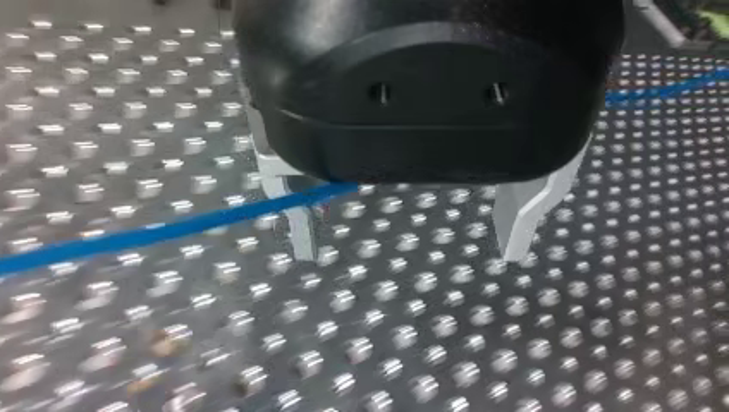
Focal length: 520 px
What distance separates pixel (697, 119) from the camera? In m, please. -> 0.400 m.
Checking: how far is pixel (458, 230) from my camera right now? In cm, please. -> 24.3 cm.
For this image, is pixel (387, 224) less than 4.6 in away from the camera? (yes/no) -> No.
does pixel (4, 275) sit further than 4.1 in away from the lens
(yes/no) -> Yes.
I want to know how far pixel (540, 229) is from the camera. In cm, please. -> 26.5 cm.
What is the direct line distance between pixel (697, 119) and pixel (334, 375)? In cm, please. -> 36.5 cm.
